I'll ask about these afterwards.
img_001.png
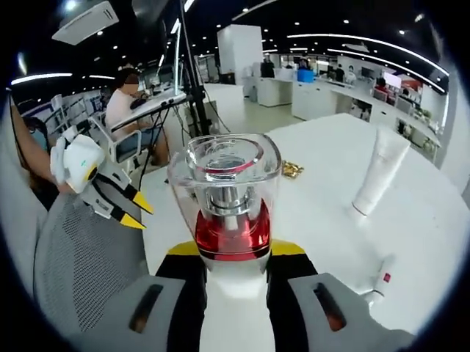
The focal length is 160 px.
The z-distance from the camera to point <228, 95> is 1.79 m.
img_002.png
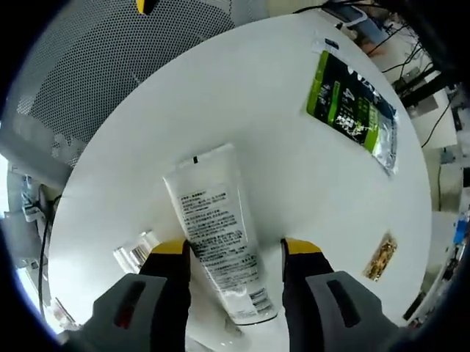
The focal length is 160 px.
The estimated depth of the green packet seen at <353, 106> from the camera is 0.12 m.
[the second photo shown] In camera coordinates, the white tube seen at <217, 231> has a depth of 0.10 m.
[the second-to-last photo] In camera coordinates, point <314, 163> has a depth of 0.39 m.
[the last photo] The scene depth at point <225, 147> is 0.12 m.
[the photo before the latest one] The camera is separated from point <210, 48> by 4.06 m.
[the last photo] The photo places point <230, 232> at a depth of 0.11 m.
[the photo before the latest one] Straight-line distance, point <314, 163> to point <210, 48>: 5.76 m.
